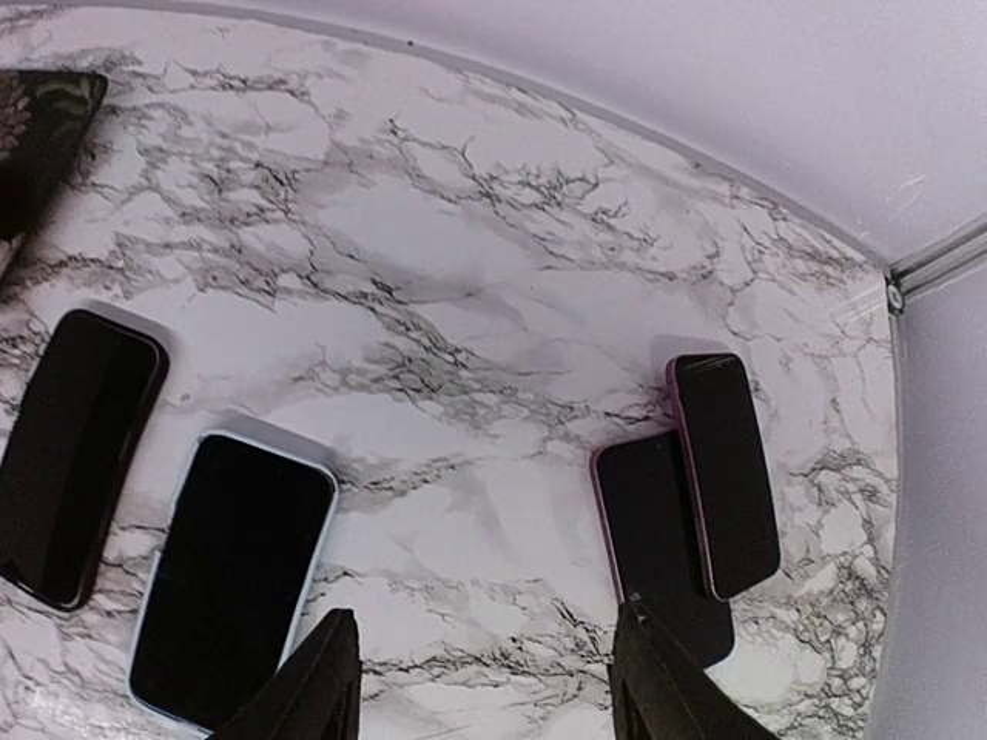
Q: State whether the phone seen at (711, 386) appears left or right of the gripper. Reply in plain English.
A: Measured against the claw, the phone seen at (711, 386) lies right.
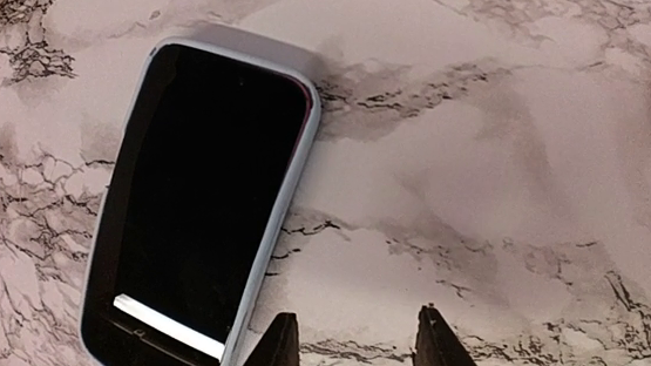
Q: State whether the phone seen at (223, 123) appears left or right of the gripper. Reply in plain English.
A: Measured against the claw, the phone seen at (223, 123) lies left.
